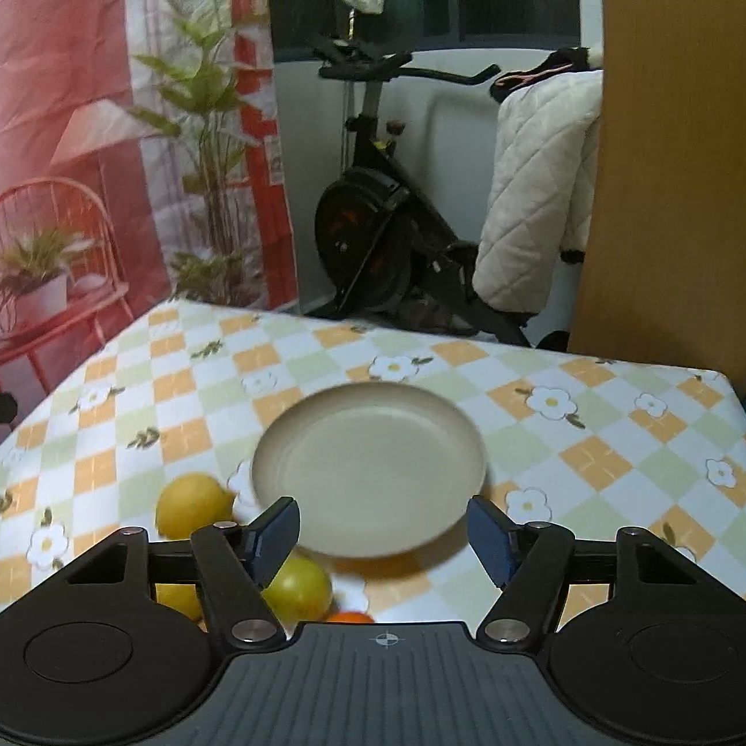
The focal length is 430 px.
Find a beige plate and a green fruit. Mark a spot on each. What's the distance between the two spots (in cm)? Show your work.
Beige plate: pixel (370, 468), depth ≈ 37.1 cm
Green fruit: pixel (301, 586), depth ≈ 24.9 cm
Difference in the image plane ≈ 7.1 cm
Depth difference = 37.1 - 24.9 = 12.2 cm
Total distance = √(difference in the image plane² + depth difference²) = √(7.1² + 12.2²) = 14.1 cm
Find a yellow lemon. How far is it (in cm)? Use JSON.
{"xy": [191, 506], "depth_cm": 29.2}
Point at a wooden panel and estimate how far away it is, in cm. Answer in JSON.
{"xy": [690, 185], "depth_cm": 38.9}
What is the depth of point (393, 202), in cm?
114.4
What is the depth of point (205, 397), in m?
0.467
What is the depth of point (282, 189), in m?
1.089
